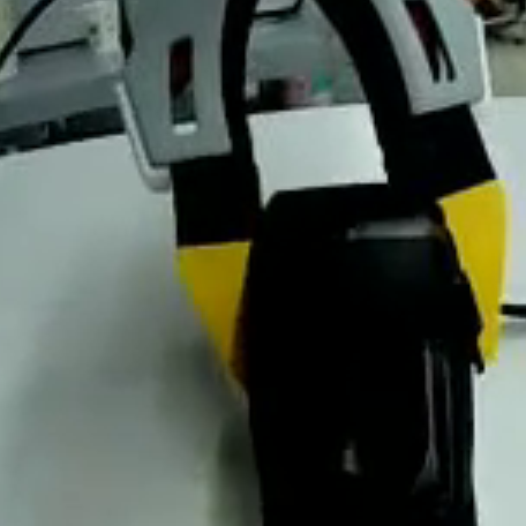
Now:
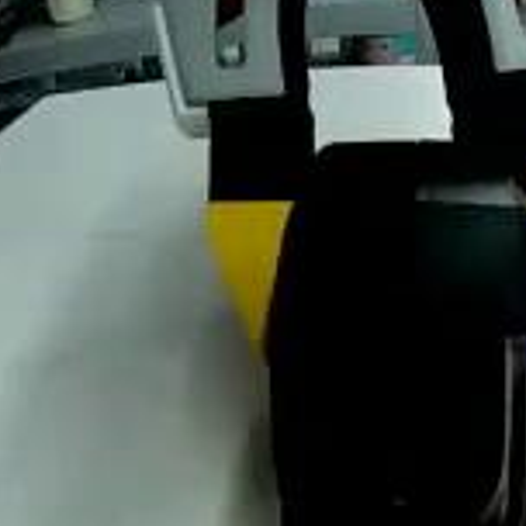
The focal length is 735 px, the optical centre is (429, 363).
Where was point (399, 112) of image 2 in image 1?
[330, 155]
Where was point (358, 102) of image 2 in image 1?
[289, 145]
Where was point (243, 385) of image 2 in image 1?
[217, 408]
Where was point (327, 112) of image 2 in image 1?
[266, 160]
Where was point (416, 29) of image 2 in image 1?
[330, 72]
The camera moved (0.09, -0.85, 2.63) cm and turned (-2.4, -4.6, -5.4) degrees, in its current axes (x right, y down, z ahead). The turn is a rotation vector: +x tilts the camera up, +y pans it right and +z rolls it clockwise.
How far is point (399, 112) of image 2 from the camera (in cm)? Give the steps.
In image 1: (330, 155)
Lens distortion: too large to triangulate
Estimated depth ≈ 38.9 cm
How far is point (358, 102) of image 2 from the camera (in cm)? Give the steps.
In image 1: (289, 145)
Lens distortion: too large to triangulate
Estimated depth ≈ 40.4 cm
